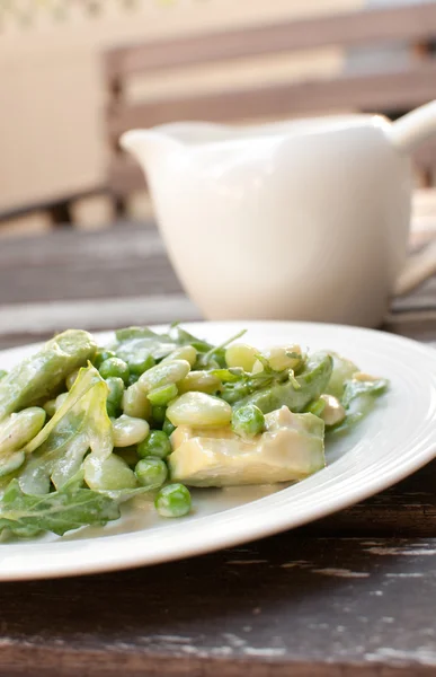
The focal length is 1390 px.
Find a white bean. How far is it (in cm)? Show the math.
Pixel: (198, 410)
Edge pixels: (167, 409), (231, 412)
Span in pixels = √((231 - 167)² + (412 - 409)²) = 64 px
True span ≈ 1.9 cm
Depth = focal length · true span / span in pixels = 1390 · 1.9 / 64 = 41.3 cm
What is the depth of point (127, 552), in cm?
36.2
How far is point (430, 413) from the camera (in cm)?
42.7
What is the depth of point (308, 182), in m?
0.577
